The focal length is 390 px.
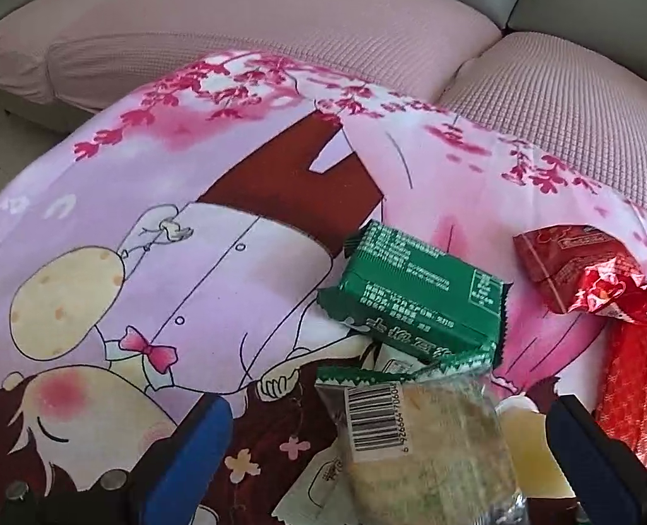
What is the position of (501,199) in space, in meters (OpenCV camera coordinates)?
(0.106, -0.040, 0.215)

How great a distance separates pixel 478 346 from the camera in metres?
0.137

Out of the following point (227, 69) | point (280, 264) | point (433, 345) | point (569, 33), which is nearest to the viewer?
point (433, 345)

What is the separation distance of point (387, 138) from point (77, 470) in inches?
9.63

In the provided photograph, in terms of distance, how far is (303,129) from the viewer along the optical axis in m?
0.233

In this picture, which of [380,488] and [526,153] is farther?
[526,153]

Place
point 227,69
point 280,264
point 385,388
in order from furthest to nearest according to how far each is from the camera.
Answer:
point 227,69 > point 280,264 > point 385,388

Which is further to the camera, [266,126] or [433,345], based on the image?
[266,126]

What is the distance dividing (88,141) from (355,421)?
0.238 m

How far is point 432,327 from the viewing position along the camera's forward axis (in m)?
0.137

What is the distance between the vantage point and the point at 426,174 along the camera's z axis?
0.720 ft

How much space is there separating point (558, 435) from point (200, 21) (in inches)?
22.38

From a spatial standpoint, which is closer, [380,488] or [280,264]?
[380,488]

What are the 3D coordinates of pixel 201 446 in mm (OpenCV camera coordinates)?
(-33, 46, 89)

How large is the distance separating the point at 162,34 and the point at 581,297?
557 mm

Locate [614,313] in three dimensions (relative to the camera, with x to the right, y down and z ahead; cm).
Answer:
(14.2, 2.4, 15.0)

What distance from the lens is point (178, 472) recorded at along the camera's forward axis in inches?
2.99

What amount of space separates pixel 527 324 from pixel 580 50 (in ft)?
2.210

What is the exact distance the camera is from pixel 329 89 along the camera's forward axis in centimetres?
27.7

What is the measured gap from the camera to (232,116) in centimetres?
24.0

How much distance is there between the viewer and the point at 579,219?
0.700ft

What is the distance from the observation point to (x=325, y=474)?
0.402 feet

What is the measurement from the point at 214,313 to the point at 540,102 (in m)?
0.368
